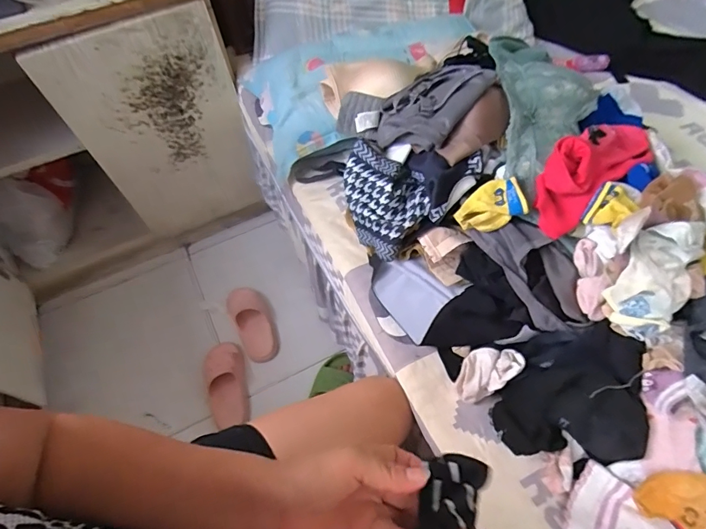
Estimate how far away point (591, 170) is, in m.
0.533
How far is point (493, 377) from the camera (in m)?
0.545
